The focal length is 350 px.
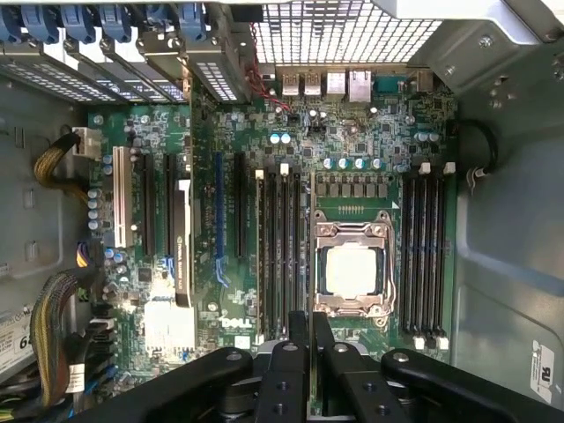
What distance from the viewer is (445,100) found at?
29.3cm

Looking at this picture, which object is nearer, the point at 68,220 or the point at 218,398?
the point at 218,398

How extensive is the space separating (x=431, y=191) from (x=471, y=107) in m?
0.07

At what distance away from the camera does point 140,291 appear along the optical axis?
0.31 m

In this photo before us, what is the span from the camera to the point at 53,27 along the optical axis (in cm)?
18.2

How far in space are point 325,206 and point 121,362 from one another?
233 millimetres

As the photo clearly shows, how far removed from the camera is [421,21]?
0.614 feet

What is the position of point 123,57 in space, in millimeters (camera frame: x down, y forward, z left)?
(-92, 201, 92)

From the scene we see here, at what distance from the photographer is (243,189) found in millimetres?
299

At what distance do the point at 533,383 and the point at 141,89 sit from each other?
12.85 inches

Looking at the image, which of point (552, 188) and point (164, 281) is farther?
point (164, 281)

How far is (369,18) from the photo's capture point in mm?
187

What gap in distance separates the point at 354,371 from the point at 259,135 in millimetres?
237

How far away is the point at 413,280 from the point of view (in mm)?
299

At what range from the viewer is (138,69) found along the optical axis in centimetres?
21.9

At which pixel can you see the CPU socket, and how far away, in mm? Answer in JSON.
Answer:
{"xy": [352, 268], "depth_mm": 296}

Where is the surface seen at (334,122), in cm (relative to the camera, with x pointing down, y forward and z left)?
(-8.0, 29.6, -4.5)

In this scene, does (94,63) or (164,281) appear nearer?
(94,63)
